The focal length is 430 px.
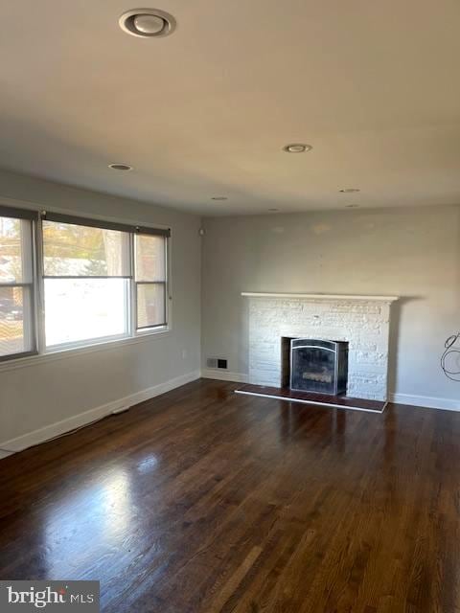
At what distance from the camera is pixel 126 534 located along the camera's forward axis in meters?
2.60

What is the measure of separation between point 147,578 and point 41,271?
273cm

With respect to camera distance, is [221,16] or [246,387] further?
[246,387]

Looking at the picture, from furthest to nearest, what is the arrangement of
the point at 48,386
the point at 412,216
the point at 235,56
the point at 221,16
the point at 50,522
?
the point at 412,216, the point at 48,386, the point at 50,522, the point at 235,56, the point at 221,16

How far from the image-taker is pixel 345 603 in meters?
2.09

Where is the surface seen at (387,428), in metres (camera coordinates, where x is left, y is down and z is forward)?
(-1.63, 1.26, 4.44)

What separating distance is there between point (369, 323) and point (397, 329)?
34 cm

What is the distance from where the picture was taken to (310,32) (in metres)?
1.43

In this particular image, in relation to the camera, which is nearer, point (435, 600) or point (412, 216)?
point (435, 600)

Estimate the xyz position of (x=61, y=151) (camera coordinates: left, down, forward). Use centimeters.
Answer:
(114, -104, 290)

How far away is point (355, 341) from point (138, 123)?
13.2ft

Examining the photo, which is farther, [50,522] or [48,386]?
[48,386]

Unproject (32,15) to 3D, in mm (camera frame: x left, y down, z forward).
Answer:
(629, -924, 1365)

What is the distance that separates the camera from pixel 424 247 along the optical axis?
202 inches

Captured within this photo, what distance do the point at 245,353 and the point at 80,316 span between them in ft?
8.51

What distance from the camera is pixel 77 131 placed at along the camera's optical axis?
8.11ft

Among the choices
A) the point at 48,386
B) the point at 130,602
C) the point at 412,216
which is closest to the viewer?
the point at 130,602

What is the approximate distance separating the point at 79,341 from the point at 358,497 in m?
2.97

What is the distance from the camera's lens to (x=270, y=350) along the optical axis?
5980 millimetres

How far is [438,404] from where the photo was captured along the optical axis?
16.8ft

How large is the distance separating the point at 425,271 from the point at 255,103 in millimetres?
3851

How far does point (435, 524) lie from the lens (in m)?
2.75

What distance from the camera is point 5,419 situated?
362cm
